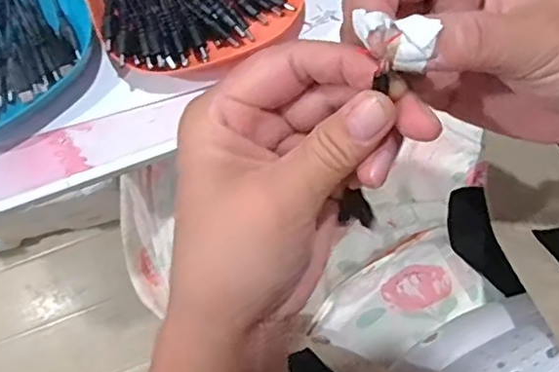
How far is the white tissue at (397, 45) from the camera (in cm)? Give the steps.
Edge pixels: (351, 21), (442, 30)
Physical span ≈ 3.1 cm
Span in pixels = sqrt((442 - 351)^2 + (30 - 21)^2) = 91 px
Focal length ≈ 600 px
Depth = focal length * physical span / span in pixels = 600 * 3.1 / 91 = 20.4 cm
